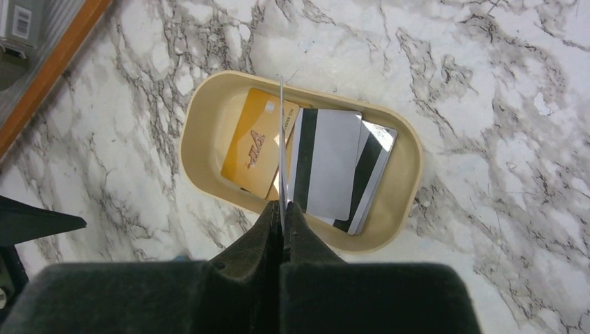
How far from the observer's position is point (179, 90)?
0.310 metres

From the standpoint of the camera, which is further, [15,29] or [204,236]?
[15,29]

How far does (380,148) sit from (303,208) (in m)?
0.078

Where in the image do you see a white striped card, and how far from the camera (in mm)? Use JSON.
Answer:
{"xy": [330, 163], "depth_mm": 241}

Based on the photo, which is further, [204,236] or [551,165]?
[204,236]

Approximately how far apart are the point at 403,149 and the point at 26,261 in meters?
0.509

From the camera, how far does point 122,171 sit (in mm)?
341

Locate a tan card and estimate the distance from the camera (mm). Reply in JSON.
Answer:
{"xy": [254, 149], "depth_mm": 267}

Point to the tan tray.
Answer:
(412, 167)

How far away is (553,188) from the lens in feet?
0.654

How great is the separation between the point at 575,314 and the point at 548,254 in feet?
0.132

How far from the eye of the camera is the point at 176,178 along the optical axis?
1.028 feet

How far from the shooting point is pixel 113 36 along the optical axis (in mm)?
344

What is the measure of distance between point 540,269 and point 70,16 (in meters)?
0.530

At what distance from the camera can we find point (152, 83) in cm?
32.3

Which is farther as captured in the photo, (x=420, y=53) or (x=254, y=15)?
(x=254, y=15)

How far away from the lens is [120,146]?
34.2 cm

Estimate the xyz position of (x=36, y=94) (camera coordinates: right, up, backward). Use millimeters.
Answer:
(-314, 89, -360)

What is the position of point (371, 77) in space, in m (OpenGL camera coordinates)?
(0.060, 0.073, -0.241)

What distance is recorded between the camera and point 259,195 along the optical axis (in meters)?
0.265
